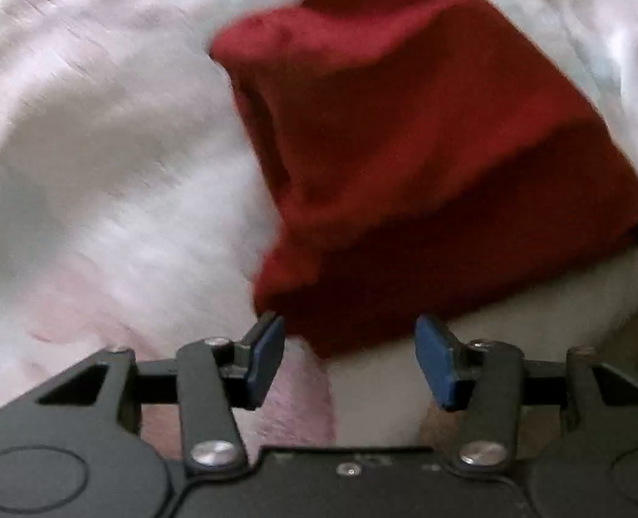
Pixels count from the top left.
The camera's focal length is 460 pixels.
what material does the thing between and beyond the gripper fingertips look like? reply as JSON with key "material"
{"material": "fabric"}
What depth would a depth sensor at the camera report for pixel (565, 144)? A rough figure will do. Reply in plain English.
Relative to the camera, pixel (565, 144) sits at a depth of 0.25 metres.
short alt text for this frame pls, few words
Open gripper facing folded red cloth
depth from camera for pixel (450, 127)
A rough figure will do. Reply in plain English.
The camera sees pixel (450, 127) at a depth of 0.26 metres.
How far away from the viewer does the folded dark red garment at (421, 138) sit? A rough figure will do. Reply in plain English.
In camera coordinates, the folded dark red garment at (421, 138) has a depth of 0.26 metres.
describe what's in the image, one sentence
A black two-finger gripper with blue fingertip pads is open in front of a folded dark red cloth lying on a pale, soft-looking fabric with faint pinkish patches.
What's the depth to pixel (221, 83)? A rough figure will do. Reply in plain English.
Pixel (221, 83) has a depth from the camera of 0.33 metres.
